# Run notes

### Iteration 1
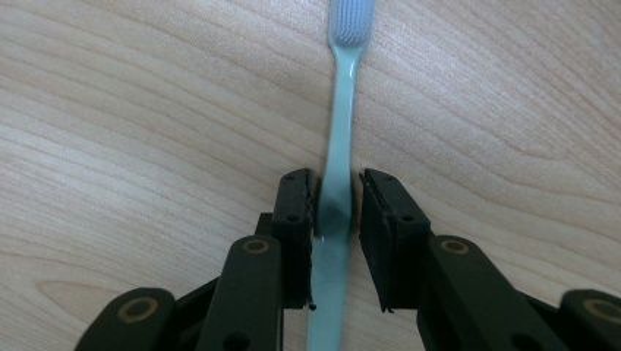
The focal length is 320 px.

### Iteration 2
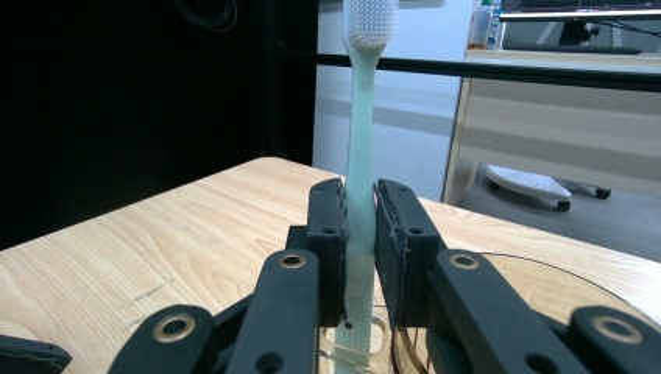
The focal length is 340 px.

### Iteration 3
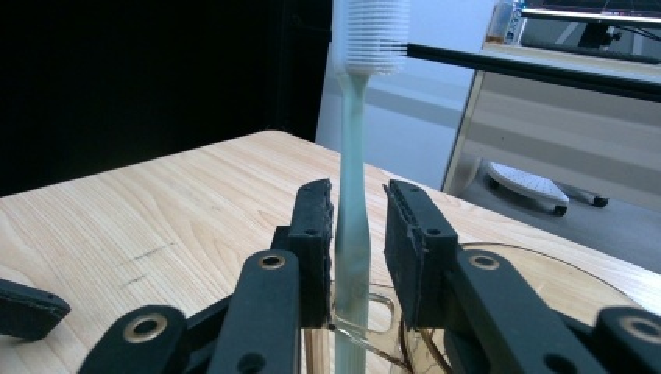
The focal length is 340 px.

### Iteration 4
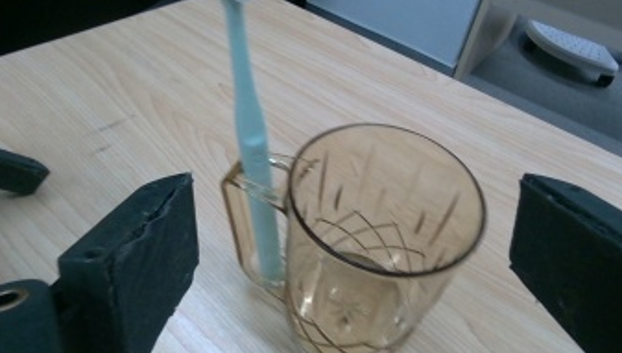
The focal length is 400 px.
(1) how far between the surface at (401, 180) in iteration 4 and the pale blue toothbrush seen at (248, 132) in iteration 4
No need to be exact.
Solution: About 0.08 metres
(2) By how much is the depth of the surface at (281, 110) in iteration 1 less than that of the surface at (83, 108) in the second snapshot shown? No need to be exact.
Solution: 0.96 metres
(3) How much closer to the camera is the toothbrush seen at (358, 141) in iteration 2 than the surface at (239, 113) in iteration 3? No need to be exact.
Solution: 1.43 metres
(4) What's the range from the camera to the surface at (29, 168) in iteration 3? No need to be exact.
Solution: About 1.01 metres
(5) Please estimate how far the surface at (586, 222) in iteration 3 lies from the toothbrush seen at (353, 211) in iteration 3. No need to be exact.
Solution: About 2.07 metres
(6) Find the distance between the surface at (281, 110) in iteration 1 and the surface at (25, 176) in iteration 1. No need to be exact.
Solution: About 0.09 metres
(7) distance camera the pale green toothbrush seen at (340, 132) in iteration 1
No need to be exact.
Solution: About 0.10 metres
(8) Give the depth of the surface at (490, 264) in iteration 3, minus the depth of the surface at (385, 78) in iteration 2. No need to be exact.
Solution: -1.36 metres
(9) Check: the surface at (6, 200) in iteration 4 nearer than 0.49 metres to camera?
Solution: Yes
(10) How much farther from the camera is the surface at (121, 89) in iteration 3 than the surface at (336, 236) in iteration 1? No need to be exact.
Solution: 1.04 metres
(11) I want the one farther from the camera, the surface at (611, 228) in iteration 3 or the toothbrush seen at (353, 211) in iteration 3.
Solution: The surface at (611, 228) in iteration 3
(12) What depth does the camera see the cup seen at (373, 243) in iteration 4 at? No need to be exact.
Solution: About 0.24 metres
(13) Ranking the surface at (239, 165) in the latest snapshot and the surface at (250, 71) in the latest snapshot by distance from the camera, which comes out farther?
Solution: The surface at (239, 165) in the latest snapshot
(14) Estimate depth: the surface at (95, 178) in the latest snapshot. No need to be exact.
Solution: About 0.27 metres
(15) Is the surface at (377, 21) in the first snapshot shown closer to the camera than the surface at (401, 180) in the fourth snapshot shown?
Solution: Yes
